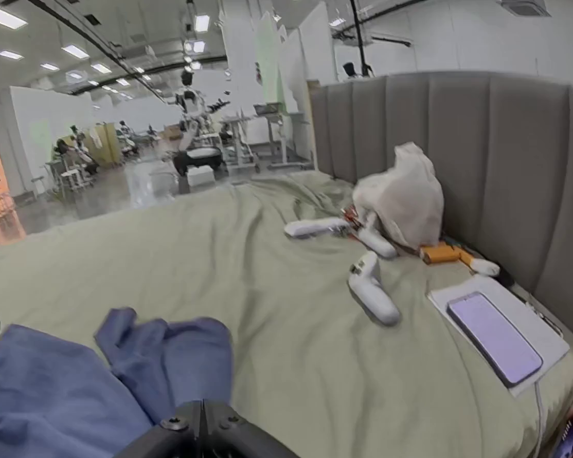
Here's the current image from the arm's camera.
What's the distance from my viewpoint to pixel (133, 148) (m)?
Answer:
5.83
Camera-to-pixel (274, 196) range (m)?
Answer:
0.93
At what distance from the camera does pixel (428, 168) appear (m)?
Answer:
0.52
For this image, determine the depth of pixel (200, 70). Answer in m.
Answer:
6.03
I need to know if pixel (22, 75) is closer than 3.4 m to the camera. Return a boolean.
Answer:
false
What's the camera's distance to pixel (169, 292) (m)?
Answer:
0.47
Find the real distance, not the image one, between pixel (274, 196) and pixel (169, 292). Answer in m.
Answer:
0.53
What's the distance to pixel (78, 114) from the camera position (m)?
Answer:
5.39
